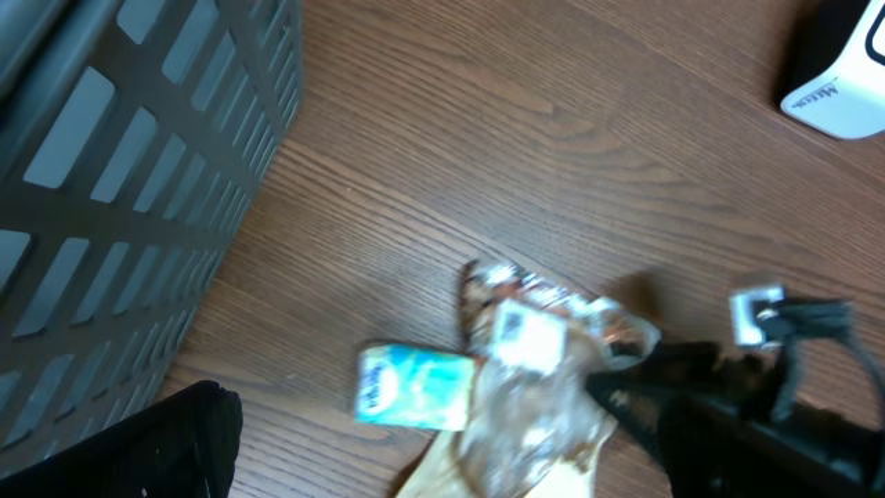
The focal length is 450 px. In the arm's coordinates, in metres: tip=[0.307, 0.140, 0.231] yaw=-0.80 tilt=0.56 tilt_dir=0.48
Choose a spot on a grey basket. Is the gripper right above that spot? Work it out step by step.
Grey basket: at (152, 83)
Where the gripper would land: (383, 322)
Offset right in the image: about -0.075 m
Offset up in the image: about 0.080 m
Image right, in the arm's axes = (cos(yaw), sin(yaw)) = (cos(-0.80), sin(-0.80)) = (0.697, -0.717)
Image up, in the arm's axes = (-sin(yaw), cos(yaw)) = (0.717, 0.697)
Move = offset right * image right + offset up * image up = -0.075 * (0.697, -0.717) + 0.080 * (0.717, 0.697) = (0.005, 0.110) m
Target = tip + move = (0.307, 0.140) + (0.005, 0.110) = (0.312, 0.250) m
Distance to move = sqrt(0.005^2 + 0.110^2) = 0.110 m
Lined up (within 0.02 m)? 0.110 >= 0.02, so no
